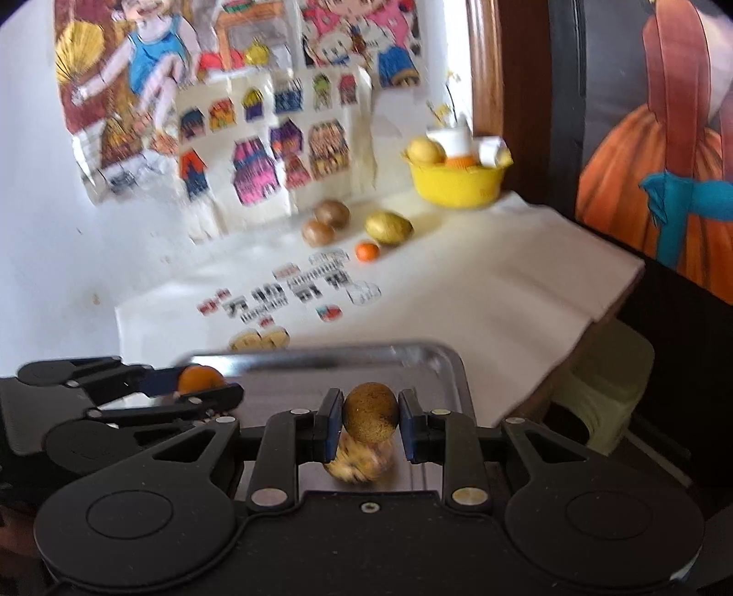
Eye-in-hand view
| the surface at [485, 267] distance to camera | 46.3 centimetres. |
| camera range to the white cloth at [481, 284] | 43.2 centimetres. |
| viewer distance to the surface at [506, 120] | 58.6 centimetres. |
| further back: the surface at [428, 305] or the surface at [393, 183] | The surface at [393, 183]. |
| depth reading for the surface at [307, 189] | 57.9 centimetres. |
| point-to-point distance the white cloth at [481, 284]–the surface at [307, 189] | 34.9 centimetres. |
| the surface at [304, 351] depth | 33.3 centimetres. |
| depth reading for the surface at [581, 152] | 64.7 centimetres. |
